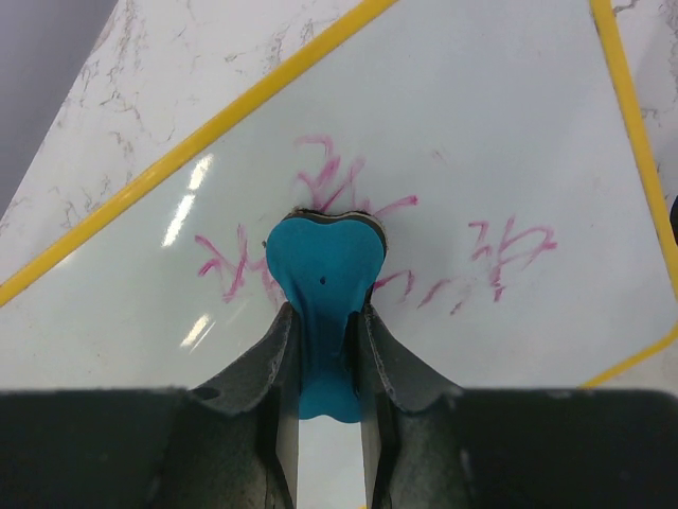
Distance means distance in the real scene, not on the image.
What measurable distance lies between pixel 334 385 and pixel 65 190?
1.305 ft

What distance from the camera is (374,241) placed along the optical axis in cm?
12.7

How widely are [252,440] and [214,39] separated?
0.404 meters

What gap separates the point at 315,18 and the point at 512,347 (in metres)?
0.300

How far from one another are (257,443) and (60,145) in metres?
0.469

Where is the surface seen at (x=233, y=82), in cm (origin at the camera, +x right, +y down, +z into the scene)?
(-9.1, -15.2, 36.2)

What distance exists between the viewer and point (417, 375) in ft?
0.284

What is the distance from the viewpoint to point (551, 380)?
0.233 m

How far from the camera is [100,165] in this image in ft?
1.302

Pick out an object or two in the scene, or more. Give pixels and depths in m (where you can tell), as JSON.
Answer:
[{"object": "pink writing", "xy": [498, 249]}, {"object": "blue eraser", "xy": [323, 265], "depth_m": 0.127}]

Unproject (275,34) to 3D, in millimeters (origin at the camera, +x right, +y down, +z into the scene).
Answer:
(-53, -192, 358)

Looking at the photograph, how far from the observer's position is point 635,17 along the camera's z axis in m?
0.264

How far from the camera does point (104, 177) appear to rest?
0.391 meters

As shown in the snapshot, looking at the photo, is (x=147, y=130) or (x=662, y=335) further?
(x=147, y=130)

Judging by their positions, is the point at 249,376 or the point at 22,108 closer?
the point at 249,376

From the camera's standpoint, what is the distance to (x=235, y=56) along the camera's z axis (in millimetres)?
368

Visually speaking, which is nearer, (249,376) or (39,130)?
(249,376)

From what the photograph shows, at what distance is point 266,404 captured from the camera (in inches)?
2.86
